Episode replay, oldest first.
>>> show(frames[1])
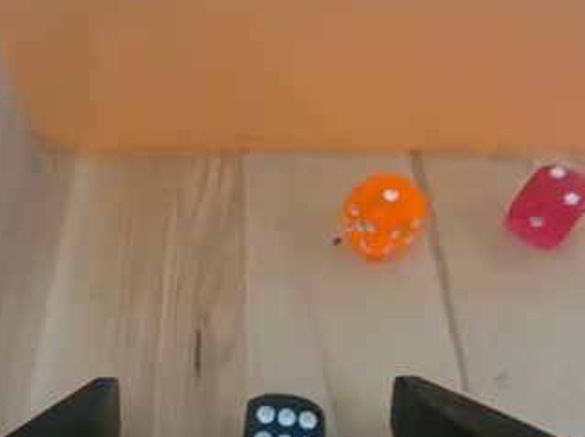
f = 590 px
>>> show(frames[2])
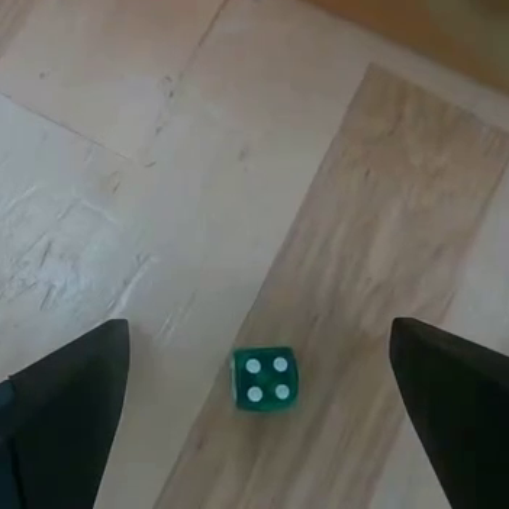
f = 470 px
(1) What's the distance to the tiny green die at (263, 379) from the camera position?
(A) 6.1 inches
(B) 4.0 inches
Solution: B
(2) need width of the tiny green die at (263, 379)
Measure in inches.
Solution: 0.6 inches.
